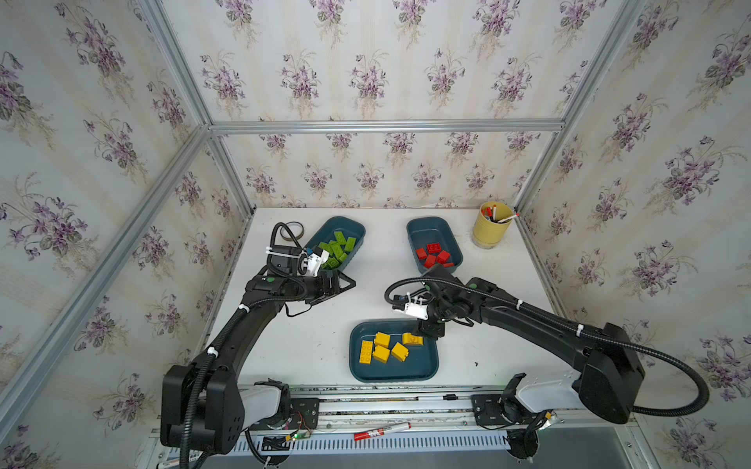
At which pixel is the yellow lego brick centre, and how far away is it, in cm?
(382, 338), 85.1 cm
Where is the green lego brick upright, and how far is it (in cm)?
(349, 245), 109.5 cm
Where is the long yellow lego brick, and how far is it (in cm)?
(366, 347), 84.7 cm
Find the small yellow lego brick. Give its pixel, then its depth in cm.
(381, 353), 82.2 cm
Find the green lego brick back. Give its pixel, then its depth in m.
(339, 235), 1.122 m
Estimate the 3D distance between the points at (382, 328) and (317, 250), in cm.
31.1
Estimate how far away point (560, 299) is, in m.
1.025
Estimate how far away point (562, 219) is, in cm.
103.9
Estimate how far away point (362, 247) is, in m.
1.099
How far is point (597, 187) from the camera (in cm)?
86.8
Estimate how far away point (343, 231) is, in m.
1.137
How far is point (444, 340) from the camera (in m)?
0.878
